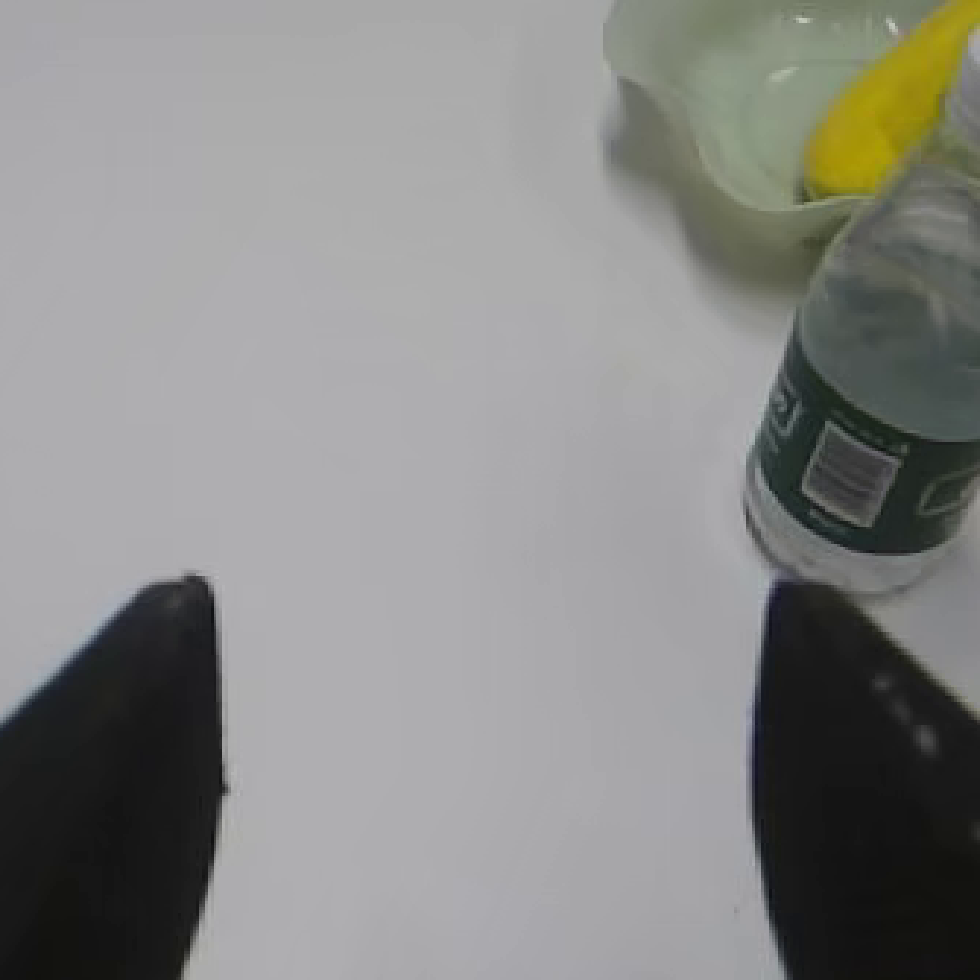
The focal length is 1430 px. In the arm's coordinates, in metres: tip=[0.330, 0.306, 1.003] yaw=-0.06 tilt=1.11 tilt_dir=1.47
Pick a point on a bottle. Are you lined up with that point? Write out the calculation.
Bottle: pixel (931, 320)
Going straight down, the gripper lands: below the image
Error right in the image: about 0.117 m
Error up in the image: about 0.167 m
Image right, in the arm's axes = (cos(yaw), sin(yaw)) = (cos(-0.06), sin(-0.06)) = (0.998, -0.060)
Image up, in the arm's axes = (-sin(yaw), cos(yaw)) = (0.060, 0.998)
Move = error right * image right + error up * image up = 0.117 * (0.998, -0.060) + 0.167 * (0.060, 0.998) = (0.127, 0.160) m
Goal = tip + move = (0.330, 0.306) + (0.127, 0.160) = (0.457, 0.466) m
Length of the move = sqrt(0.127^2 + 0.160^2) = 0.204 m
Lined up (within 0.02 m)? 0.204 >= 0.02, so no
